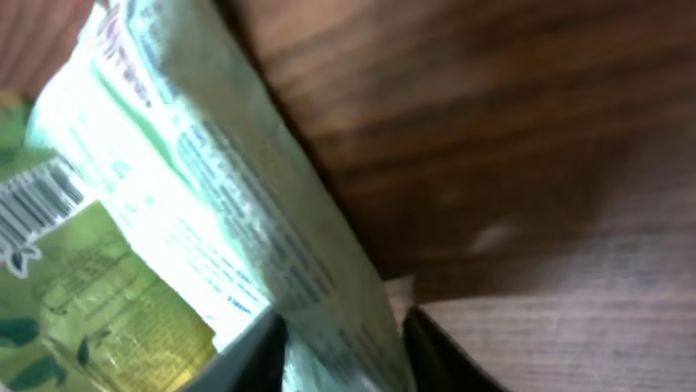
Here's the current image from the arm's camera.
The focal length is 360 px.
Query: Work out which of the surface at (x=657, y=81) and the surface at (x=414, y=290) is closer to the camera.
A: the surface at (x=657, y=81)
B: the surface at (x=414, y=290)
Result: A: the surface at (x=657, y=81)
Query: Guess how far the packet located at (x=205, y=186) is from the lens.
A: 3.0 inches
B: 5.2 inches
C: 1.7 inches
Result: A: 3.0 inches
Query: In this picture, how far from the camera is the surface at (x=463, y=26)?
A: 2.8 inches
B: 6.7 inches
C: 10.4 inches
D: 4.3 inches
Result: A: 2.8 inches
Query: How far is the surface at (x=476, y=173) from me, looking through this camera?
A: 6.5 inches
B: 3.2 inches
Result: B: 3.2 inches
